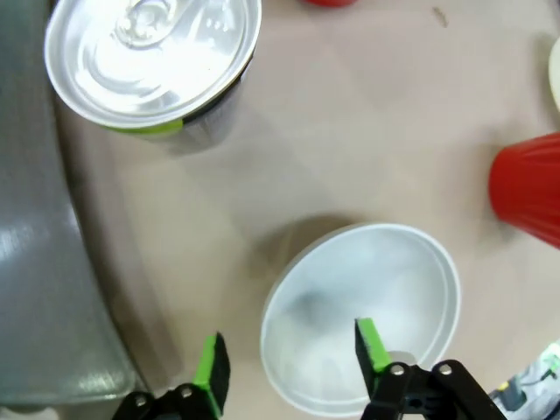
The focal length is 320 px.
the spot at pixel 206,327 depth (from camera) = 7.1 inches
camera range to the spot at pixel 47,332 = 5.4 inches
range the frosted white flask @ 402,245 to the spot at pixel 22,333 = not visible
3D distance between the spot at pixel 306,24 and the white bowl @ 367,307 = 7.0 inches
